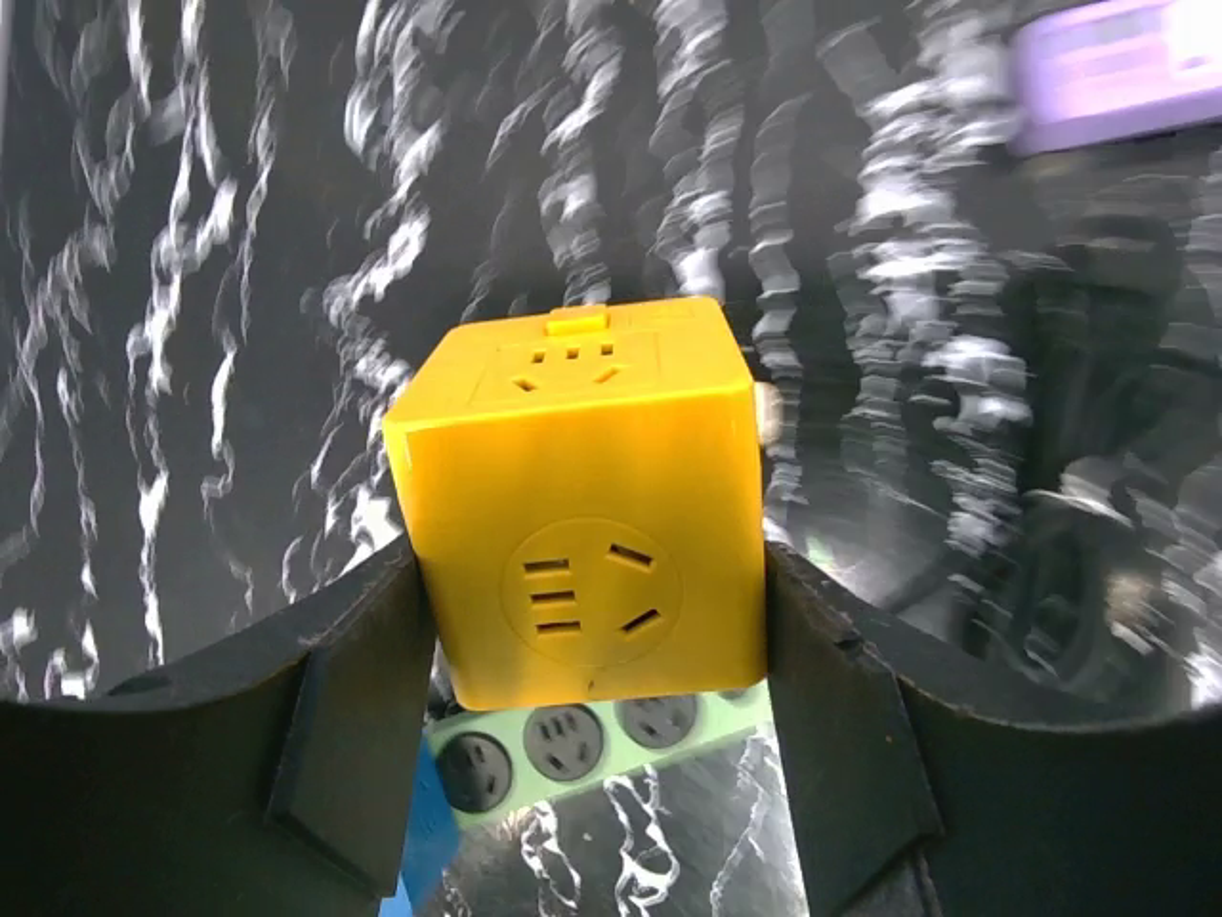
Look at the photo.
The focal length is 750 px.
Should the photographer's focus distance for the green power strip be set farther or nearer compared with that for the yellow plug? Farther
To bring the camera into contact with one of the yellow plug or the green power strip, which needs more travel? The green power strip
